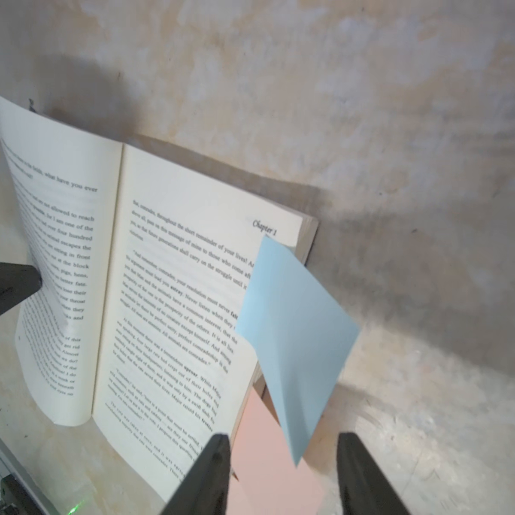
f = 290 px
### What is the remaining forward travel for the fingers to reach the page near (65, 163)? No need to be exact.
Still 12 centimeters.

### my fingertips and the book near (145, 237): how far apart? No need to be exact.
15 centimeters from the fingertips.

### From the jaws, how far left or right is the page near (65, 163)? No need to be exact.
That's 13 centimeters to the left.

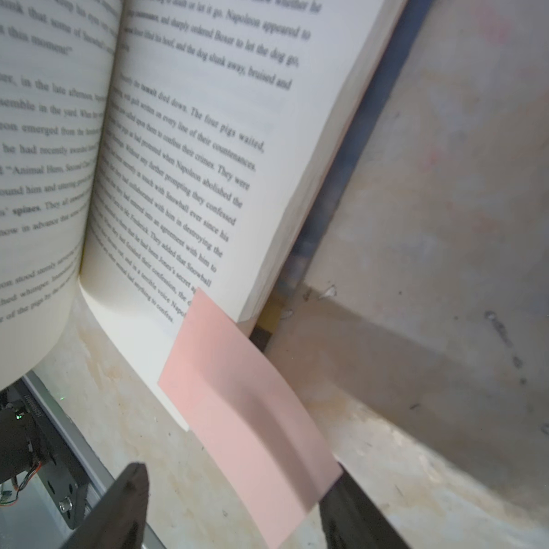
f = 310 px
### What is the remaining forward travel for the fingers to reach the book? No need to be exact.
Still 6 centimeters.

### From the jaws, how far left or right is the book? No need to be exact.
That's 7 centimeters to the left.

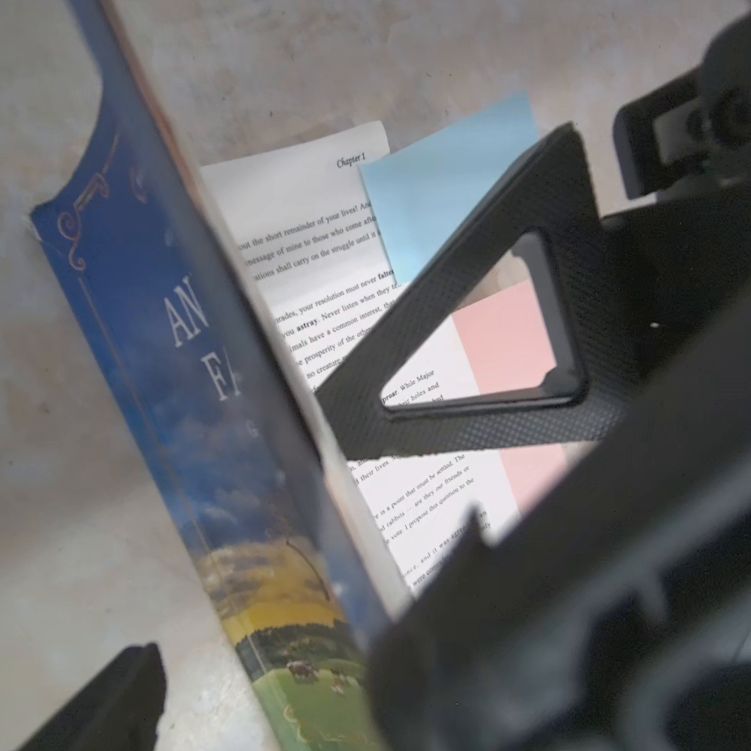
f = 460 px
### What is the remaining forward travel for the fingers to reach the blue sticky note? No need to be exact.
Still 18 centimeters.

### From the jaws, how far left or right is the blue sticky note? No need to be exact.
That's 5 centimeters to the right.

